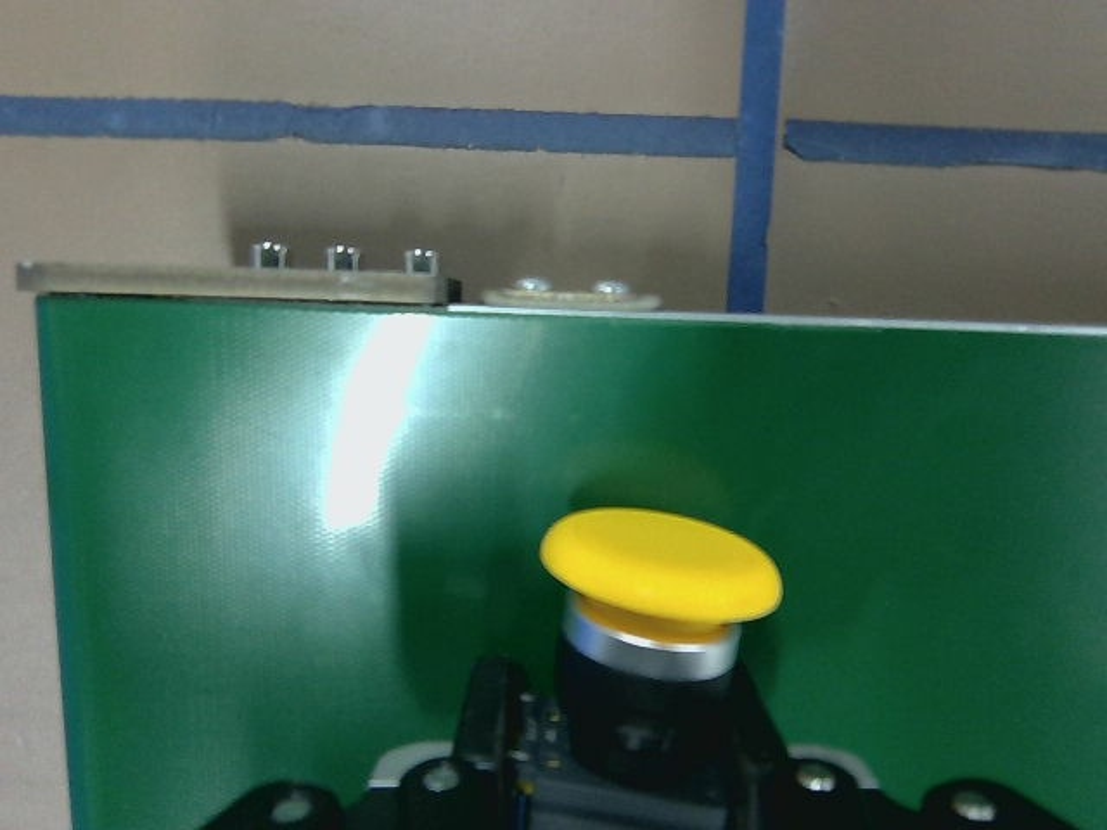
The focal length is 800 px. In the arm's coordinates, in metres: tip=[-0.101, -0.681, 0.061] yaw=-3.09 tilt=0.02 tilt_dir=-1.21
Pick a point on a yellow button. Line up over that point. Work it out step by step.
Yellow button: at (663, 566)
Where the gripper would land: (620, 705)
Error right in the image ≈ 0.006 m
Error up in the image ≈ 0.036 m
Image right, in the arm's axes = (cos(yaw), sin(yaw)) = (cos(-3.09), sin(-3.09)) = (-0.999, -0.052)
Image up, in the arm's axes = (-sin(yaw), cos(yaw)) = (0.052, -0.999)
Move = error right × image right + error up × image up = 0.006 × (-0.999, -0.052) + 0.036 × (0.052, -0.999) = (-0.004, -0.036) m
Goal = tip + move = (-0.101, -0.681) + (-0.004, -0.036) = (-0.105, -0.717) m
Length of the move = √((-0.004)² + (-0.036)²) = 0.036 m
Already lined up (within 0.02 m)? 0.036 ≥ 0.02, so no
